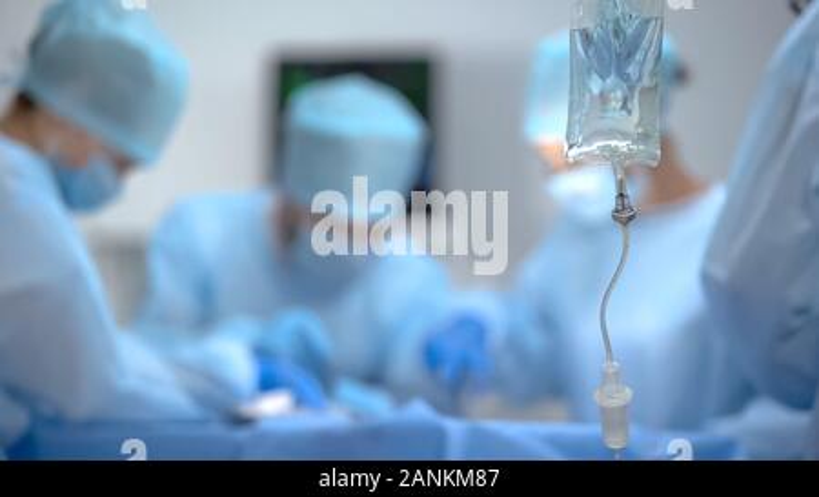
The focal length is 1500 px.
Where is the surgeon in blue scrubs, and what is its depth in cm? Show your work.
Location: (283, 263)
Opposite edges: (272, 354), (374, 81)
Size in pixels = √((374 − 272)² + (354 − 81)²) = 291 px
True size ≈ 51.5 cm
Distance from the camera = focal length × true size ÷ size in pixels = 1500 × 51.5 ÷ 291 = 265.5 cm
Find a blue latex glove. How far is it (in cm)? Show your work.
Location: (459, 354)
Opposite edges: (457, 392), (463, 315)
Size in pixels = √((463 − 457)² + (392 − 315)²) = 77 px
True size ≈ 12.9 cm
Distance from the camera = focal length × true size ÷ size in pixels = 1500 × 12.9 ÷ 77 = 251.3 cm
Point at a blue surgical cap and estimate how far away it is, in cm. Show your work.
Location: (559, 86)
Opposite edges: (528, 97), (679, 60)
Size in pixels = √((679 − 528)² + (97 − 60)²) = 155 px
True size ≈ 21.8 cm
Distance from the camera = focal length × true size ÷ size in pixels = 1500 × 21.8 ÷ 155 = 211.0 cm
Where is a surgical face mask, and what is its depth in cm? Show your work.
Location: (590, 192)
Opposite edges: (548, 195), (645, 188)
Size in pixels = √((645 − 548)² + (195 − 188)²) = 97 px
True size ≈ 14.9 cm
Distance from the camera = focal length × true size ÷ size in pixels = 1500 × 14.9 ÷ 97 = 230.4 cm
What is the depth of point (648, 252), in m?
2.269
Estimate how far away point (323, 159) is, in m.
2.557
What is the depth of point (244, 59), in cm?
342.1
